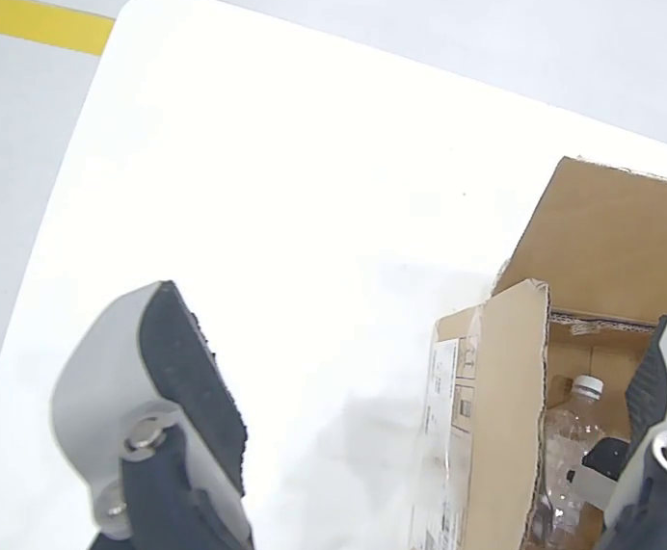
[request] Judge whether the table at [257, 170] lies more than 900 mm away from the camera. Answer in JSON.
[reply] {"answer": false}
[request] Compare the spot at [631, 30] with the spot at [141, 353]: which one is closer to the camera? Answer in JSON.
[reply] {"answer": "spot at [141, 353]"}
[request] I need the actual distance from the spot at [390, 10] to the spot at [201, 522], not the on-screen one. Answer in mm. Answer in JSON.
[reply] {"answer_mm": 1396}
